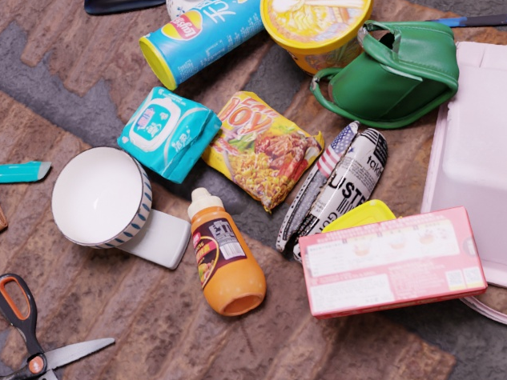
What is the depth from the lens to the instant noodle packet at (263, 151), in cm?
83.9
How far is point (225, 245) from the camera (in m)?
0.772
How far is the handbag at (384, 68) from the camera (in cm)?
75.7
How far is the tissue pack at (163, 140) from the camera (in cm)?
85.5
